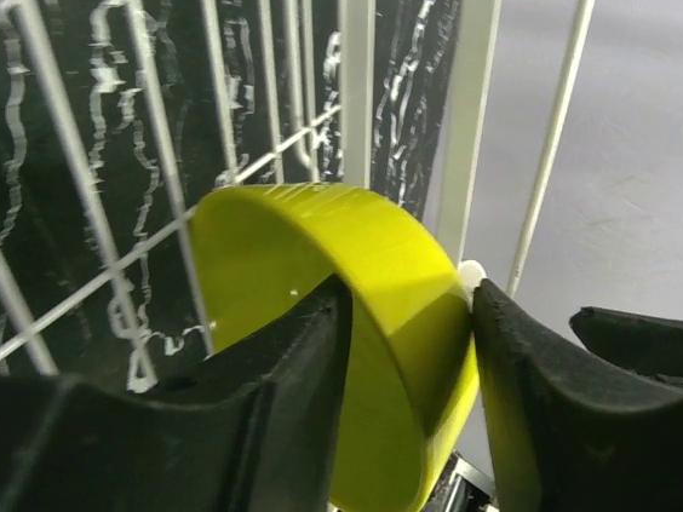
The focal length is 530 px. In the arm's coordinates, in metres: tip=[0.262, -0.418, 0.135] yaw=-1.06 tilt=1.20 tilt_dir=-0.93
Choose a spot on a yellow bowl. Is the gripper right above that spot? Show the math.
Yellow bowl: pixel (247, 226)
Going straight down, the gripper lands at: (242, 237)
Offset right in the picture ≈ 0.003 m
Offset up in the picture ≈ 0.002 m
Picture right, in the arm's axes = (cos(yaw), sin(yaw)) = (cos(-1.06), sin(-1.06)) = (0.489, -0.872)
Picture up, in the arm's axes = (-sin(yaw), cos(yaw)) = (0.872, 0.489)
Move = offset right × picture right + offset up × picture up = 0.003 × (0.489, -0.872) + 0.002 × (0.872, 0.489) = (0.003, -0.002) m
New position = tip + move = (0.262, -0.418) + (0.003, -0.002) = (0.265, -0.420) m
Length of the move = √(0.003² + (-0.002)²) = 0.004 m
Lined up (within 0.02 m)? 0.004 < 0.02, so yes
